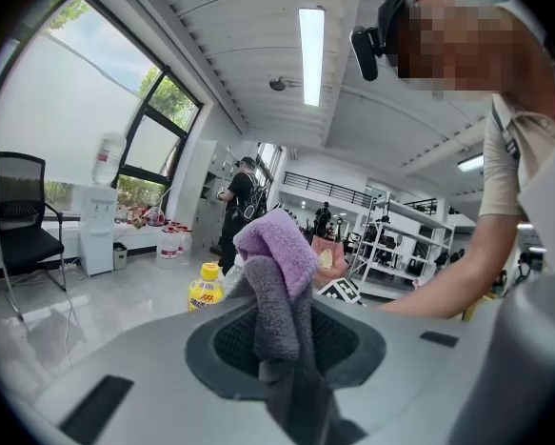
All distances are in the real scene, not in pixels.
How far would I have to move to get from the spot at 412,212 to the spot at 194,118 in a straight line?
It's about 4.50 metres.
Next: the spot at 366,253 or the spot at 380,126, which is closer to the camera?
Looks like the spot at 380,126.
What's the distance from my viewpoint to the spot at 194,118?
Close to 2.04 metres.
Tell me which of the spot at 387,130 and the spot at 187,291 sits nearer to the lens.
Pretty sure it's the spot at 187,291.
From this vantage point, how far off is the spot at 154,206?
I'd say 1.89 metres.
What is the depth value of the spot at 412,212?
It's roughly 2.19 metres from the lens.
